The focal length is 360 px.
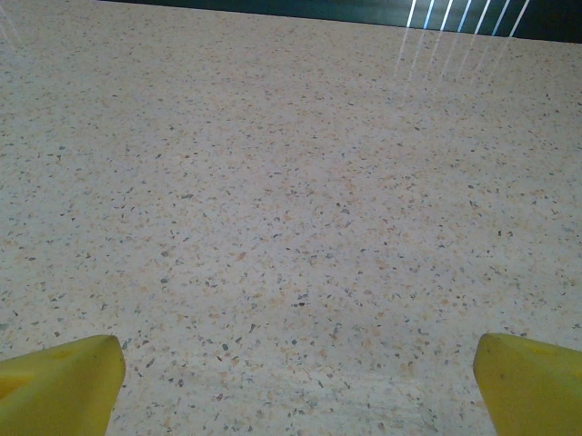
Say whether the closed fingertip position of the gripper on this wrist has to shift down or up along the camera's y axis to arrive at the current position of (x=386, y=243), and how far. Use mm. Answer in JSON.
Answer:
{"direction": "up", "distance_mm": 21}

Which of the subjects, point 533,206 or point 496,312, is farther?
point 533,206

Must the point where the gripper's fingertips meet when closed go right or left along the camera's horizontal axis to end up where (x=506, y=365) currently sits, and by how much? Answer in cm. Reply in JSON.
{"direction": "right", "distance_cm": 4.8}

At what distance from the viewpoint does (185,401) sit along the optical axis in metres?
0.15

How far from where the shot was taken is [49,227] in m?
0.21

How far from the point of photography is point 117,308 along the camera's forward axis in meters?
0.18

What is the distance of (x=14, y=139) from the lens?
259 millimetres

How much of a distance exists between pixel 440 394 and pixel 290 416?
0.07 m

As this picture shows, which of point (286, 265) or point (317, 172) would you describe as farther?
point (317, 172)

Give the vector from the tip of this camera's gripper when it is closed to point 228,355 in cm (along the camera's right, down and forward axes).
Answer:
(-3.1, 2.9, 7.5)

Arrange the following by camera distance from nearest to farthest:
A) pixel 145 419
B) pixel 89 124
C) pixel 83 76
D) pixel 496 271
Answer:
pixel 145 419, pixel 496 271, pixel 89 124, pixel 83 76

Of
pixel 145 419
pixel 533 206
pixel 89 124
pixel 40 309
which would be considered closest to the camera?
pixel 145 419

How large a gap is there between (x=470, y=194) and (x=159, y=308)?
8.04 inches

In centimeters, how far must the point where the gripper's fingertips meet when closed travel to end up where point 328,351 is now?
8.3

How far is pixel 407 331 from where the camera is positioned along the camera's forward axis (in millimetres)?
177

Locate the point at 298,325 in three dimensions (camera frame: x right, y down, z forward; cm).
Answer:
(0.3, 5.2, 17.8)

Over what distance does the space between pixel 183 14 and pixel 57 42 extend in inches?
5.21

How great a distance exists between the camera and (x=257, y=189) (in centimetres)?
23.4

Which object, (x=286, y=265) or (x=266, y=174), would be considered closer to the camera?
(x=286, y=265)

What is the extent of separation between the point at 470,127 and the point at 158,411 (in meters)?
0.28

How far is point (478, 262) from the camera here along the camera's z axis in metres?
0.20

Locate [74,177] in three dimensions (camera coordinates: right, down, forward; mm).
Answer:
(-147, -30, 237)

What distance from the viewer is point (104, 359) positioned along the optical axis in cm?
8.5

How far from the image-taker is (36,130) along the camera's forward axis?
26.6 cm

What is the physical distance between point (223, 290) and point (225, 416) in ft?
0.20

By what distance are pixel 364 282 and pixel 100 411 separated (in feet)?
0.46

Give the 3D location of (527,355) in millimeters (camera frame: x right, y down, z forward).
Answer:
(50, 29, 75)
